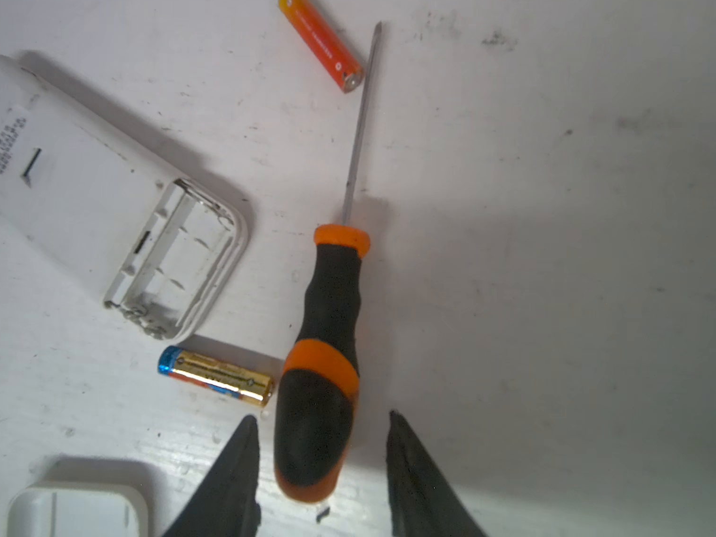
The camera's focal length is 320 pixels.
Q: distance gripper fingertips→the orange-and-black screwdriver located at <320, 378>?
A: Roughly 14 mm
Q: left or right for the blue-and-gold battery located at <232, 380>
A: Left
Q: Q: lateral offset of the orange battery located at <295, 5> from the end effector's fingertips.
A: 9 mm to the left
Q: Still short of the blue-and-gold battery located at <232, 380> after the jaws advance 30 mm straight ahead?
A: No
Q: Quick one: in the hand's frame, is the orange battery located at <295, 5> up or down from the tool line, and how far?
A: 110 mm up
